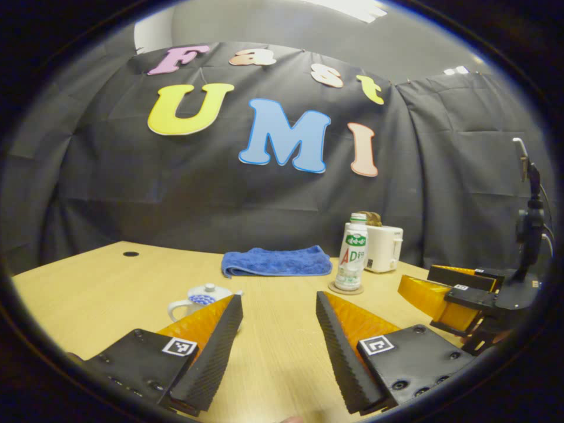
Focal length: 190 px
[INFO] deeper of the surface at (262, 199) and the surface at (288, 342): The surface at (262, 199)
[INFO] the surface at (284, 158) camera distance: 70.2 cm
[INFO] viewer distance to the surface at (144, 257): 48.8 cm
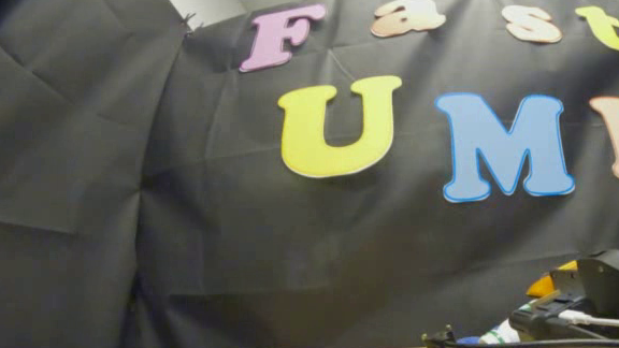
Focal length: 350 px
[INFO] deeper of the surface at (483, 143) and the surface at (497, 319): The surface at (483, 143)
[INFO] the surface at (584, 32) camera distance: 82.6 cm
[INFO] viewer distance to the surface at (460, 149): 80.7 cm
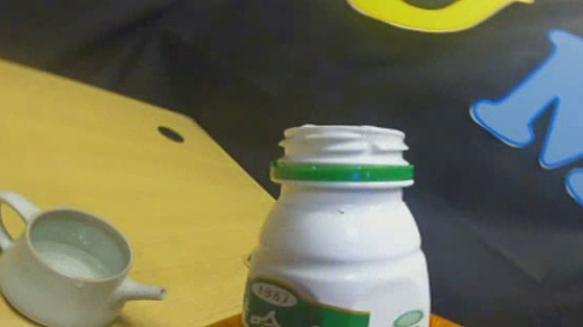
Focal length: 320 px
[INFO] deeper of the surface at (391, 223) and the surface at (227, 89): The surface at (227, 89)
[INFO] the surface at (392, 184) camera distance: 8.3 cm
[INFO] viewer distance to the surface at (509, 76): 42.7 cm
